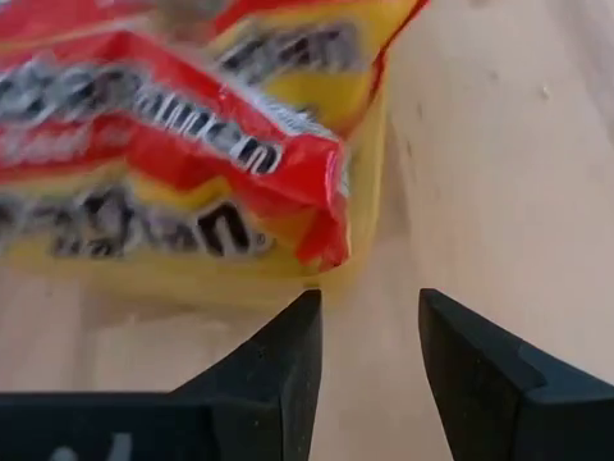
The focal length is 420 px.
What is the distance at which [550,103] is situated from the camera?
0.681 ft

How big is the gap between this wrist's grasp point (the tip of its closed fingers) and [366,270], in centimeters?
6.6

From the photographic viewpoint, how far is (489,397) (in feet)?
0.22

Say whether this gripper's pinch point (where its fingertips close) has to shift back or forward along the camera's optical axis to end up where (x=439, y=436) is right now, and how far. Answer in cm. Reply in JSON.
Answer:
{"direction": "forward", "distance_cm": 3.8}

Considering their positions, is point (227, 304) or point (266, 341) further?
point (227, 304)

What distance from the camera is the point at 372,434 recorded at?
147 millimetres

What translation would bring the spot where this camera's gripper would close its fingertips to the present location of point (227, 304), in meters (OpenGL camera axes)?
(-0.050, -0.011, -0.064)

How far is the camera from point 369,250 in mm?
178

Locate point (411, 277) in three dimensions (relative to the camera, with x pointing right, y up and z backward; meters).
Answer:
(0.044, -0.020, -0.172)

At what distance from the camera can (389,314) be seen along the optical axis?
16.6cm

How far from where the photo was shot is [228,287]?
167 mm

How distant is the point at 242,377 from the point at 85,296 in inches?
5.50

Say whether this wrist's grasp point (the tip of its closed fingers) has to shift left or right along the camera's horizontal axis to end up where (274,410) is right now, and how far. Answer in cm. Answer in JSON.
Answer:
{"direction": "left", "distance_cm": 2.2}

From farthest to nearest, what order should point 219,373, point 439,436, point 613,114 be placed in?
1. point 613,114
2. point 439,436
3. point 219,373

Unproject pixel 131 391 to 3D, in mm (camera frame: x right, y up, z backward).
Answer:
(-68, -62, -164)

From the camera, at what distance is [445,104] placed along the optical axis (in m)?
0.21

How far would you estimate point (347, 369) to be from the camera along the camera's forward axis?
0.16 m

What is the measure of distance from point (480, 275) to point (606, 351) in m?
0.06

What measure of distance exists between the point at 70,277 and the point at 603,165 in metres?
0.25

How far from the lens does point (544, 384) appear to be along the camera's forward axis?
5.8 centimetres

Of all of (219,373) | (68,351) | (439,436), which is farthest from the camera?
(68,351)

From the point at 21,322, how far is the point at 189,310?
67mm

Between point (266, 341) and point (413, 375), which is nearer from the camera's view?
point (266, 341)

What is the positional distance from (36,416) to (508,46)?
26.2cm

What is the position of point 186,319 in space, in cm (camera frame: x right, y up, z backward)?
(-4.8, -3.6, -17.0)

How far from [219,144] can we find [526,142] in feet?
0.54

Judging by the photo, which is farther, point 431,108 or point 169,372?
point 431,108
